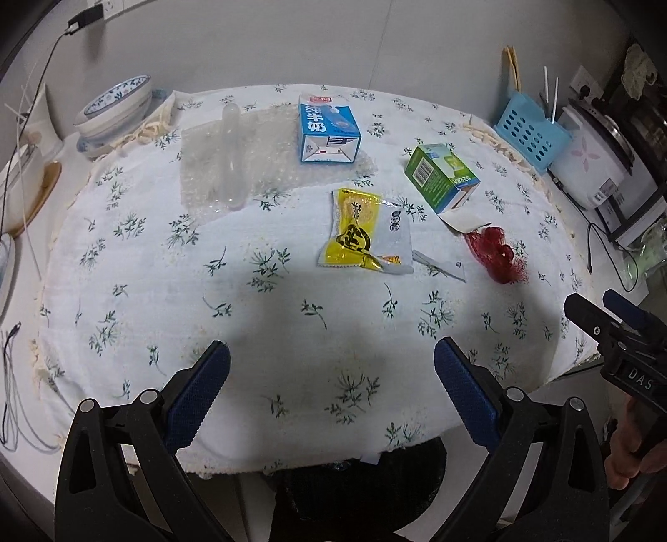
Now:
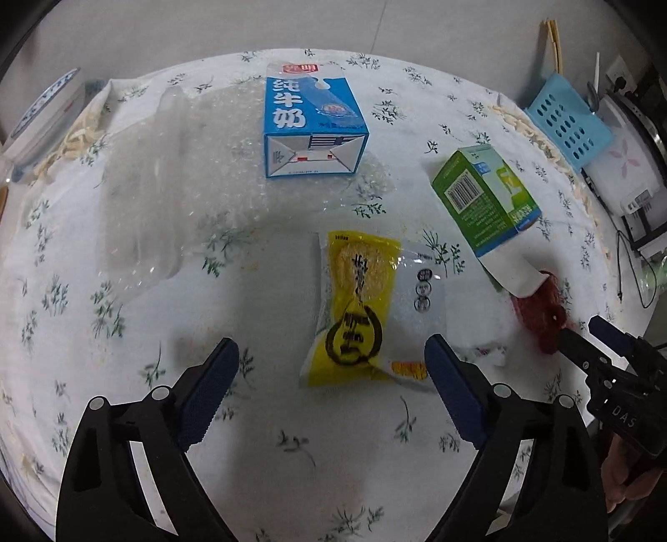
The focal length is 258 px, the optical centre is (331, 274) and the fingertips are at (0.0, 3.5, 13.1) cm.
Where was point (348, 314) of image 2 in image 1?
[349, 228]
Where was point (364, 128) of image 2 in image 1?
[359, 134]
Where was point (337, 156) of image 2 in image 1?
[343, 151]
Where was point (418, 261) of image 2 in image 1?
[392, 206]
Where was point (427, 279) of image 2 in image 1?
[397, 215]
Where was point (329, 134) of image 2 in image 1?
[339, 136]
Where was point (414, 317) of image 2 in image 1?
[390, 234]
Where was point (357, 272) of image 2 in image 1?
[354, 210]
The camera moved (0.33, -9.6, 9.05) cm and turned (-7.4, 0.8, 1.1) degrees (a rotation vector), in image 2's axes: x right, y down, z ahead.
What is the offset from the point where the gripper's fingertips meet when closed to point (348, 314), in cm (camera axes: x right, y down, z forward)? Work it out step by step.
In image 1: (349, 228)
Lens distortion: small
Without the rotation = (349, 228) rotated by (7.4, -0.8, -1.1) degrees = (345, 192)
Disparity in y = 192 - 314 = -122 px
Pixels from centre = 192 - 274 = -82 px
Depth = (focal length * move down - pixels from centre * move ahead) / disparity = (258 * (-9.6) - (-82) * 9.05) / (-122) = (-2476.8 - (-742.1)) / (-122) = -1734.7 / (-122) = 14.2 cm
Right of the camera = (x - centre x) * depth / focal length = (348 - 331) * 14.2 / 258 = 0.9 cm
Down from the camera = (y - centre y) * depth / focal length = (314 - 274) * 14.2 / 258 = 2.2 cm
From the fingertips = (right, down, depth) - fingertips = (0.9, 2.2, 14.2) - (0.0, 3.5, 13.1) = (0.9, -1.3, 1.1) cm
Between the fingers? no
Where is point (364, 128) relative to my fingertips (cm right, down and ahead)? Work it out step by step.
In image 1: (359, 134)
Lens distortion: too large to triangulate
Estimated depth ~ 14.2 cm
Right of the camera ~ 2.1 cm
Down from the camera ~ -9.1 cm
From the fingertips = (right, down, depth) - fingertips = (2.1, -9.1, 14.2) - (0.0, 3.5, 13.1) = (2.1, -12.6, 1.1) cm
Between the fingers? no
